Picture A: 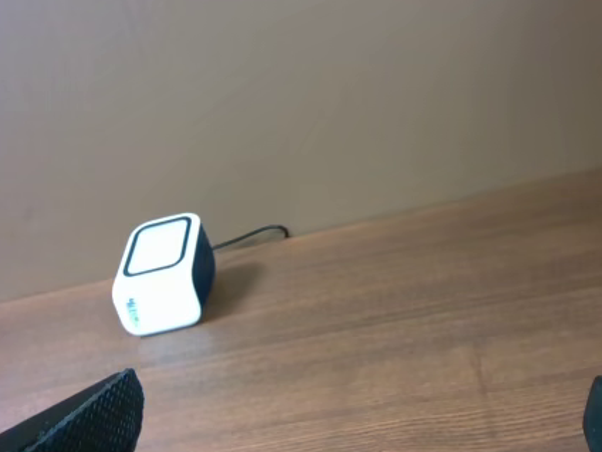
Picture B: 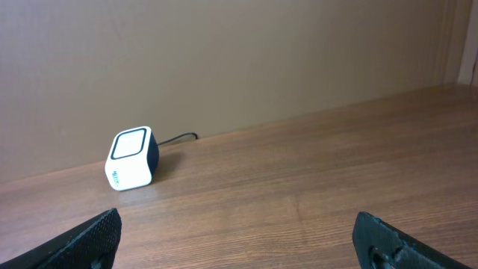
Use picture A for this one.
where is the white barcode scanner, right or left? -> left
